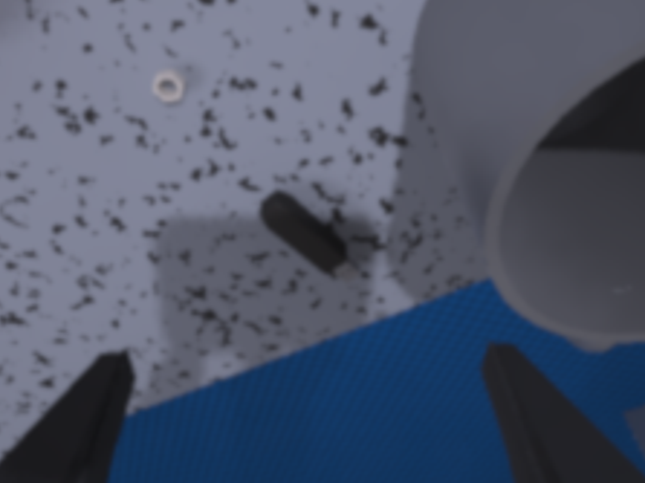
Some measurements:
distance camera the nut at (169, 93)
A: 7.2 inches
B: 14.1 inches
A
Report the depth value at the plug at (308, 235).
A: 8.5 inches
B: 13.3 inches
A
How far would I have to move to get from the plug at (308, 235) to the nut at (169, 93) in a straight line?
A: 29.3 inches
B: 6.4 inches
C: 13.7 inches
D: 3.0 inches
D
Along the viewing direction, how far away is pixel (270, 224)?
A: 8.3 inches
B: 4.5 inches
A
